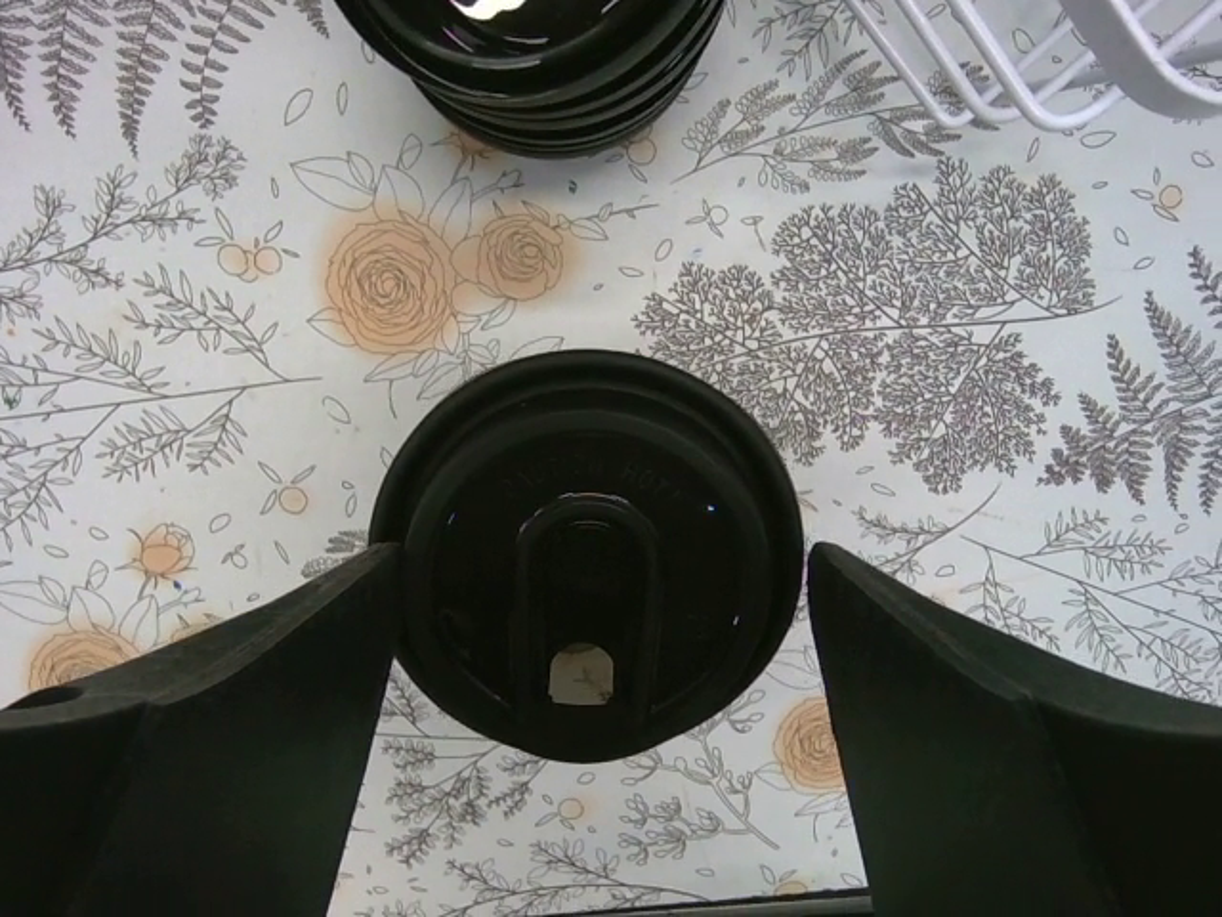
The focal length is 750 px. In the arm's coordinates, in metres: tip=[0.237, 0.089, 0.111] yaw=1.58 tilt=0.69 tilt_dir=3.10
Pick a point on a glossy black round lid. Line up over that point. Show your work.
Glossy black round lid: pixel (585, 554)
Going straight down, the gripper lands at: (604, 563)
Offset right in the image ≈ -0.004 m
Offset up in the image ≈ 0.004 m
Image right, in the arm's axes = (cos(yaw), sin(yaw)) = (cos(1.58), sin(1.58)) = (-0.009, 1.000)
Image up, in the arm's axes = (-sin(yaw), cos(yaw)) = (-1.000, -0.009)
Move = offset right × image right + offset up × image up = -0.004 × (-0.009, 1.000) + 0.004 × (-1.000, -0.009) = (-0.004, -0.004) m
Target = tip + move = (0.237, 0.089) + (-0.004, -0.004) = (0.233, 0.085) m
Length of the move = √((-0.004)² + (-0.004)²) = 0.006 m
Lined up before the move (within 0.02 m)? 0.006 < 0.02, so yes
